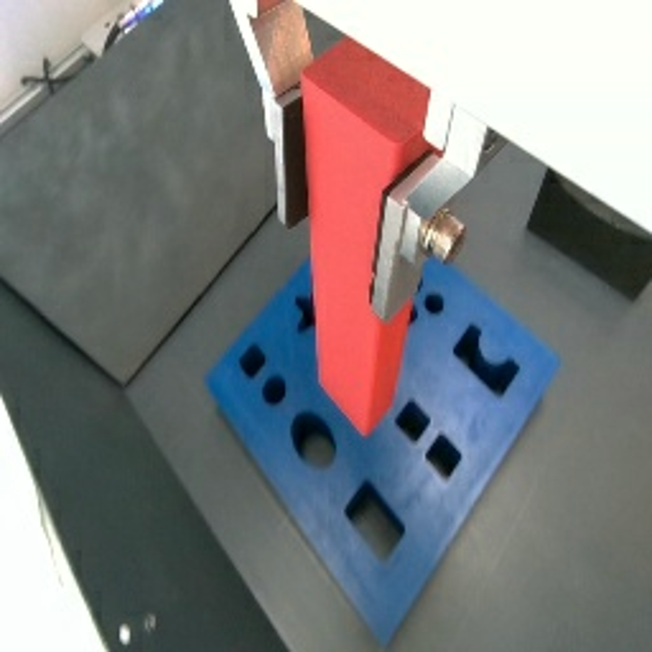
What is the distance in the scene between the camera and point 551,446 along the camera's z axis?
36.3 centimetres

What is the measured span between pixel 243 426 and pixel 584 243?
0.371 meters

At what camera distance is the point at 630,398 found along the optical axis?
1.210ft

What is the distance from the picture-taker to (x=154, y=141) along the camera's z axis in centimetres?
43.6

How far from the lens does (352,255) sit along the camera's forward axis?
0.156 m

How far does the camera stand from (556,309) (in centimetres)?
41.2

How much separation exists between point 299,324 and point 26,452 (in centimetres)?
22.8

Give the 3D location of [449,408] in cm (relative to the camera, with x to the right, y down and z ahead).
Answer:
(11.2, 5.1, 33.8)

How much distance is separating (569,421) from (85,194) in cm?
50.6

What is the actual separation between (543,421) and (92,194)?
1.575ft

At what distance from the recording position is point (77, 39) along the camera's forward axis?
77.9cm

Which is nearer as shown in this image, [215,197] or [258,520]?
[258,520]

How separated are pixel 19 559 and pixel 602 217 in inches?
22.71

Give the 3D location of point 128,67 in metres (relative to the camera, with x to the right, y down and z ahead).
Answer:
(-0.200, -0.207, 0.417)

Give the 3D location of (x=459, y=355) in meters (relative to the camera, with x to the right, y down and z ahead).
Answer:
(0.140, 0.020, 0.395)

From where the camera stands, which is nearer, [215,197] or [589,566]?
[589,566]

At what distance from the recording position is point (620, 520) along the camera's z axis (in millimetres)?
334

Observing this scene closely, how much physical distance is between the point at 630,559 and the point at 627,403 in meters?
0.105

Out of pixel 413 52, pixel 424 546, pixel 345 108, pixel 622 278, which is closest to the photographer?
pixel 413 52

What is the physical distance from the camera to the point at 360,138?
0.121m

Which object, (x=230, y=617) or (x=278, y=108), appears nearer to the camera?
(x=278, y=108)

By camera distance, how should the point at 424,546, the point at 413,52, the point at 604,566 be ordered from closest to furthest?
the point at 413,52 → the point at 424,546 → the point at 604,566

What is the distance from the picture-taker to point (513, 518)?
34.6cm
